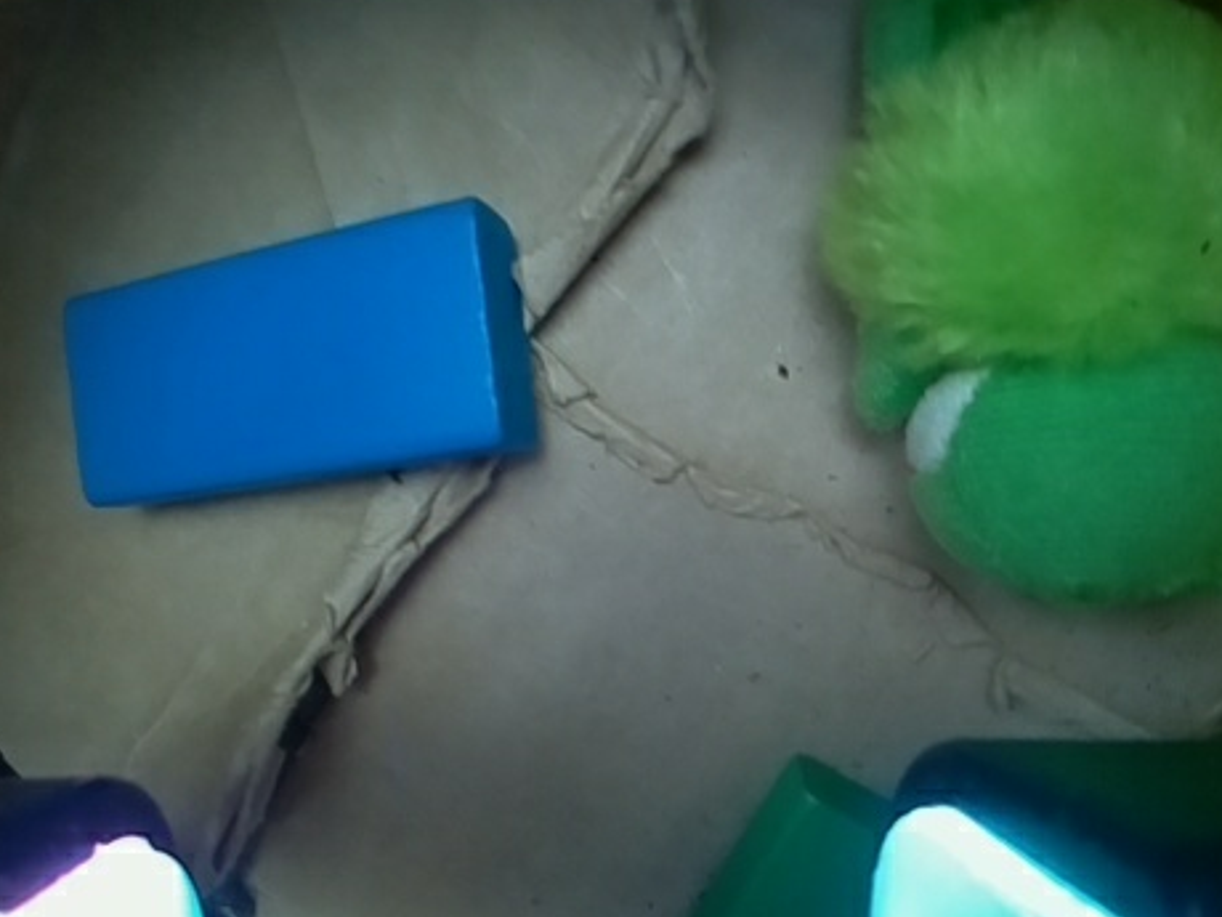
Prompt: Hooking the fuzzy green plush toy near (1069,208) and towing it rightward across the picture would take it which way, away from the centre or toward the centre?
Response: away from the centre

Prompt: If the robot clears objects from right to left in the image, which does it pick first, the blue block near (365,346) or the fuzzy green plush toy?
Response: the fuzzy green plush toy

